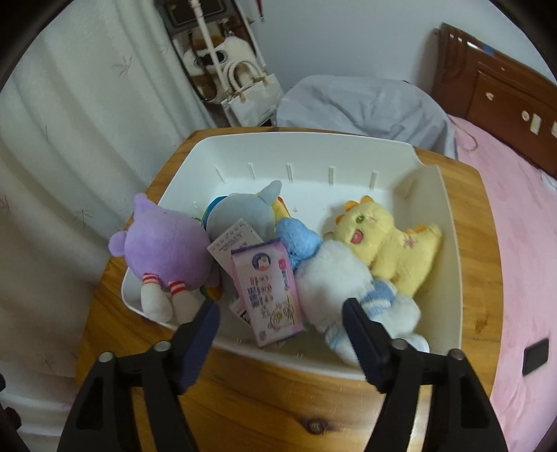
(1) Let's figure out how wide the pink packet is. (Unit: inches) Answer in JSON.
Solution: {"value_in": 1.6}
(2) distance camera the yellow plush @ (399, 256)
(Unit: inches) Answer in JSON.
Solution: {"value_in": 6.6}
(3) what's the real distance the yellow plush @ (399, 256) to the purple plush @ (165, 243)
(Unit: inches) Answer in JSON.
Solution: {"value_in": 7.7}
(4) Camera-to-pink packet range (inches)? Answer in JSON.
Solution: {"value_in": 6.0}
